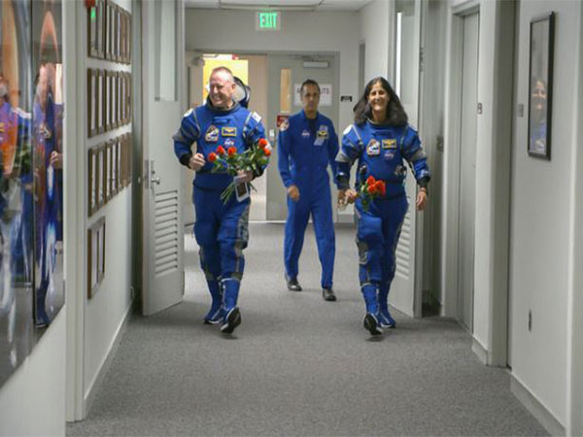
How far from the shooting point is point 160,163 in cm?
772

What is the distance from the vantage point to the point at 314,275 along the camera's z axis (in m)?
9.74

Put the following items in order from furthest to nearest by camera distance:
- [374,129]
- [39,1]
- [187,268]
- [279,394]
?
[187,268]
[374,129]
[279,394]
[39,1]

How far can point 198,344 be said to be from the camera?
6.84m

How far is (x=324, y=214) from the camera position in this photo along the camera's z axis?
28.5 ft

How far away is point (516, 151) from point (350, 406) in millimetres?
1563

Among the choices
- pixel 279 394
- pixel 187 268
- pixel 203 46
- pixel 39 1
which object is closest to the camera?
pixel 39 1

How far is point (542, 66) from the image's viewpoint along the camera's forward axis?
5.08 meters

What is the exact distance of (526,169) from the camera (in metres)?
5.45

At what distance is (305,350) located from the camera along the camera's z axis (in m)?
6.70

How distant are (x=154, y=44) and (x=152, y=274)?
161 cm

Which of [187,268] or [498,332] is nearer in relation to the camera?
[498,332]

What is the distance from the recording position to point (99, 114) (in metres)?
5.58

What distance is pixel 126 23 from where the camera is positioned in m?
6.96

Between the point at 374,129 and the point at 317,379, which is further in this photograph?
the point at 374,129

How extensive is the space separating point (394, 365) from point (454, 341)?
0.81m

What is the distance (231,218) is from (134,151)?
1.15m

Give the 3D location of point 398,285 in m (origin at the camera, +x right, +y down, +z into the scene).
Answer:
(0.78, 0.49, 8.02)

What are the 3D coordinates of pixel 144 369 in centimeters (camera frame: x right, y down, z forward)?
(-82, 84, 612)

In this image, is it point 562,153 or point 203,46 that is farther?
point 203,46

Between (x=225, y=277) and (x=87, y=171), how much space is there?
2.16m

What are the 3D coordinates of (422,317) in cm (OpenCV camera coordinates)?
(92, 70, 780)

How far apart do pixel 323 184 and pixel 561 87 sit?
4.04 meters
